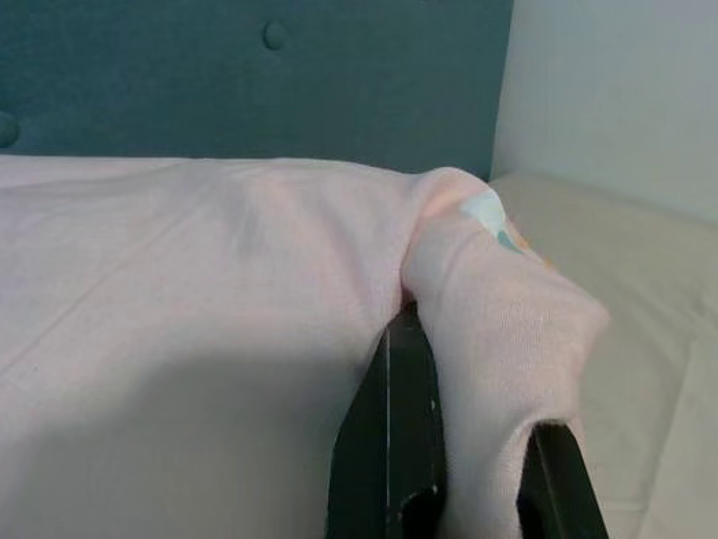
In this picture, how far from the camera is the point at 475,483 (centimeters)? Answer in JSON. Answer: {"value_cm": 6.6}
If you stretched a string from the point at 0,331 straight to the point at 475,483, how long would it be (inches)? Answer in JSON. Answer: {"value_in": 3.2}
